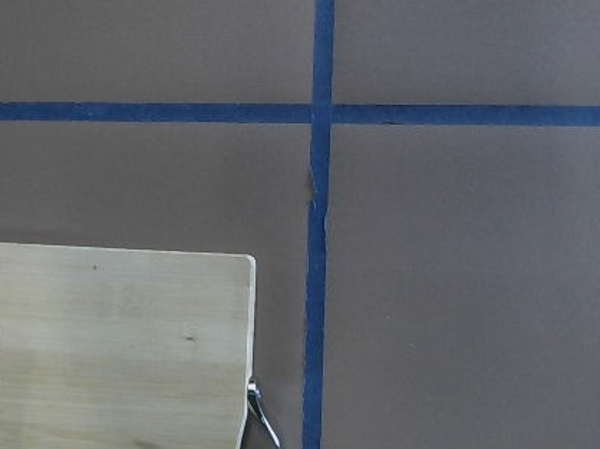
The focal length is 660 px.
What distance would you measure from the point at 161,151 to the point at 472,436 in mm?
220

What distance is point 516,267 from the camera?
0.34 metres

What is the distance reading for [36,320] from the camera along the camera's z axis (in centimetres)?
34.3

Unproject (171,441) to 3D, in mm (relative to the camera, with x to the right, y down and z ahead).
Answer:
(-65, 110, 333)

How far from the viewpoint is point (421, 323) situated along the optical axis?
33.9 centimetres

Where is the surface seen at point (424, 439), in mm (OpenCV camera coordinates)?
(64, 110, 335)

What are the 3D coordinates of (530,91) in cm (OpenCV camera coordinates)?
(11.7, -6.7, 34.0)

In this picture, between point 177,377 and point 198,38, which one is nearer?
point 177,377

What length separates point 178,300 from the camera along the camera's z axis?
33.8 cm

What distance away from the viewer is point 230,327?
335 millimetres

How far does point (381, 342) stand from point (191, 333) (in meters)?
0.10

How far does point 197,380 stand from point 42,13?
214 millimetres

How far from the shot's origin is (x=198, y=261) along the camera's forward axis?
0.34 meters

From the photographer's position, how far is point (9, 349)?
343 mm

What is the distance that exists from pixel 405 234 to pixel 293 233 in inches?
2.28

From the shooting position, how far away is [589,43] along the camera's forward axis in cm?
33.8

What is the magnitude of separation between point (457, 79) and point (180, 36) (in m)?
0.15

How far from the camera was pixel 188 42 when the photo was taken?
0.36m

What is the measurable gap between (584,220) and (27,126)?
29.6 cm
